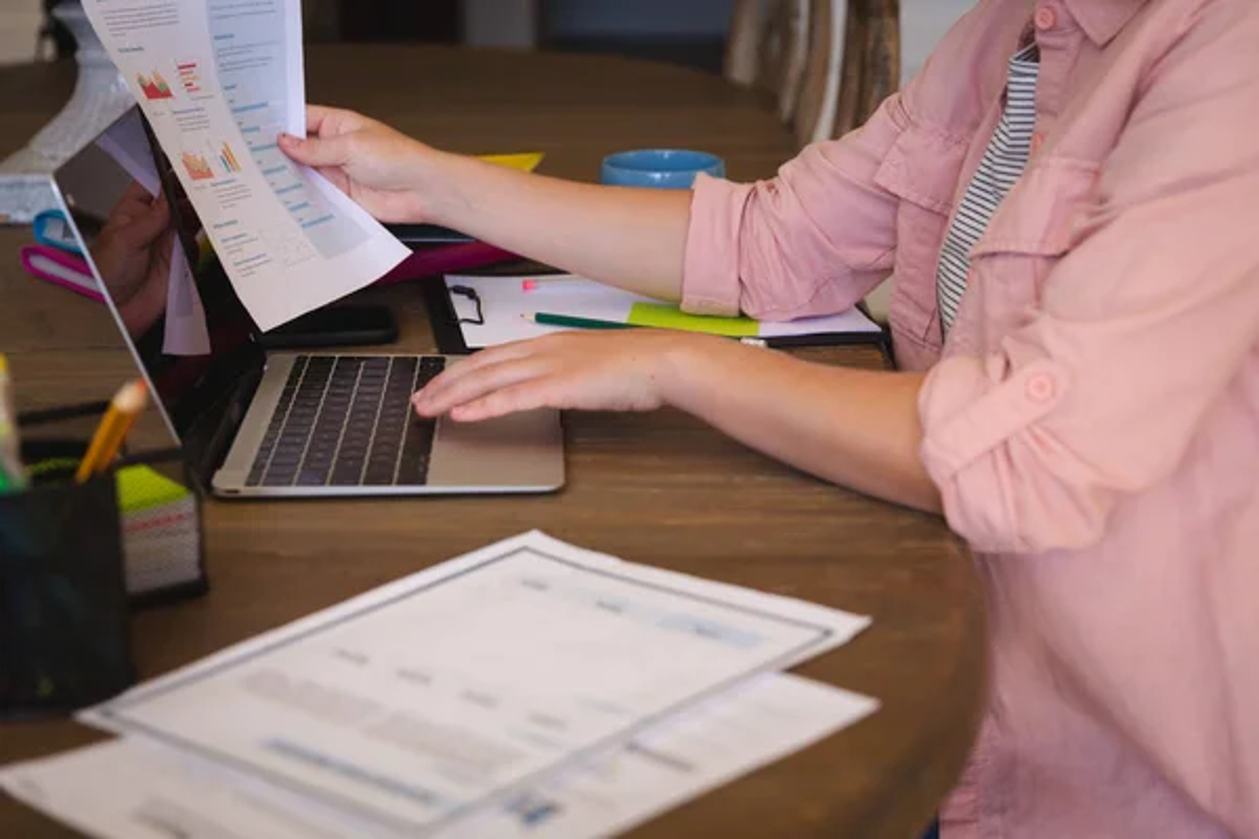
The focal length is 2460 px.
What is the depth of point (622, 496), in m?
1.37
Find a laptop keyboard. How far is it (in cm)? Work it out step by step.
Pixel: (349, 424)
Edge pixels: (254, 458), (443, 368)
Size in pixels = sqrt((443 - 254)^2 + (458 - 368)^2) = 209 px
Physical size: about 12.4 cm
Depth = focal length * physical size / size in pixels = 2460 * 12.4 / 209 = 146.0 cm
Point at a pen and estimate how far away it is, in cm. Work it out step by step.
Pixel: (613, 326)
Edge pixels: (523, 315), (771, 345)
Size in pixels = sqrt((771 - 523)^2 + (345 - 315)^2) = 250 px
Physical size: about 16.9 cm
Depth = focal length * physical size / size in pixels = 2460 * 16.9 / 250 = 166.3 cm
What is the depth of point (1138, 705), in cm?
136.9
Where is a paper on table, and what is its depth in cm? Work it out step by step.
Pixel: (609, 309)
Edge pixels: (454, 305), (878, 326)
Size in pixels = sqrt((878 - 454)^2 + (326 - 305)^2) = 425 px
Physical size: about 29.6 cm
Depth = focal length * physical size / size in pixels = 2460 * 29.6 / 425 = 171.3 cm
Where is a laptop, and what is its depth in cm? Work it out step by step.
Pixel: (261, 389)
Edge pixels: (55, 183), (555, 489)
Size in pixels = sqrt((555 - 55)^2 + (489 - 183)^2) = 586 px
Physical size: about 34.2 cm
Depth = focal length * physical size / size in pixels = 2460 * 34.2 / 586 = 143.6 cm
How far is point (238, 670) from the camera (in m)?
1.18
